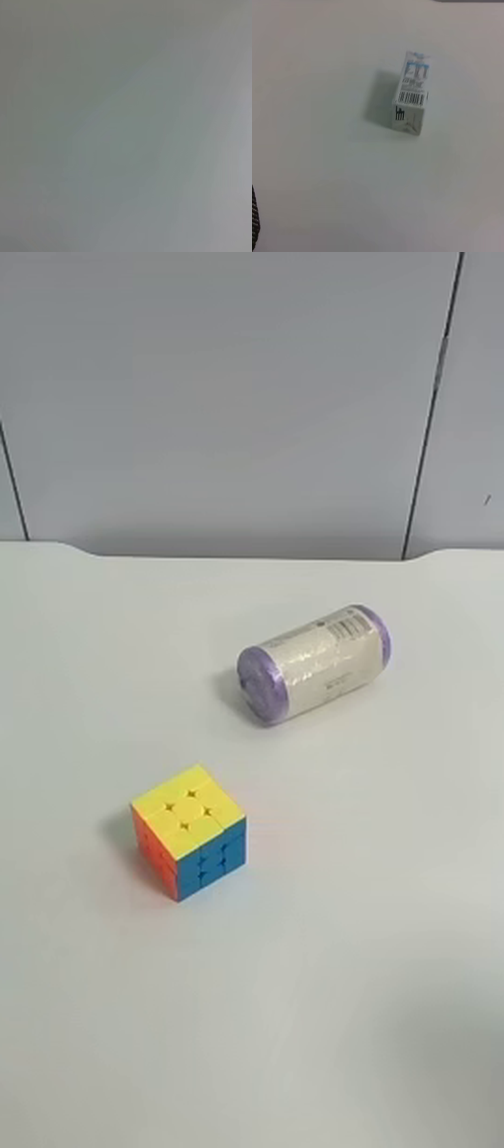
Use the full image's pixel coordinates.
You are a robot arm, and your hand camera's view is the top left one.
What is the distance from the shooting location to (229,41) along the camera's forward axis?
530mm

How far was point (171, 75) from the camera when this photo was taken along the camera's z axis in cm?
49.7

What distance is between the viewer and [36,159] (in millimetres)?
430

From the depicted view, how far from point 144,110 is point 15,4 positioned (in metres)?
0.233

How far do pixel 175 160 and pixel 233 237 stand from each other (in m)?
0.090

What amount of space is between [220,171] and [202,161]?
20mm

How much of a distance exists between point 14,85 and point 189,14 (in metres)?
0.234

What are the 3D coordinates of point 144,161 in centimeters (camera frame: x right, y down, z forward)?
(1.9, 3.6, 43.0)

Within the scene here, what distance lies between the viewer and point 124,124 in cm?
45.7

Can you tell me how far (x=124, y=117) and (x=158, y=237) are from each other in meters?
0.136

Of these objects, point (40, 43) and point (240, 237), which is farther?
point (40, 43)

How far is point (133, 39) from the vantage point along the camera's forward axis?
0.531 meters

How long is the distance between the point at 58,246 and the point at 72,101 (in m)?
0.161

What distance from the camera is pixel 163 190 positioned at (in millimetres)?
412

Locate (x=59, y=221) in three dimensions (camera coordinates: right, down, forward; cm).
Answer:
(-6.0, 8.6, 39.3)

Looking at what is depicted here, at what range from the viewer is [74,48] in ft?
1.707

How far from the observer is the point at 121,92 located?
0.482 meters

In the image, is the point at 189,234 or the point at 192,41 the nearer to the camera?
the point at 189,234

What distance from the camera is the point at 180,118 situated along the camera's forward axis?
18.20 inches

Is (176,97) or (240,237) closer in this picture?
(240,237)

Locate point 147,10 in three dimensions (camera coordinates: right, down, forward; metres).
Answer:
(0.026, -0.145, 0.561)
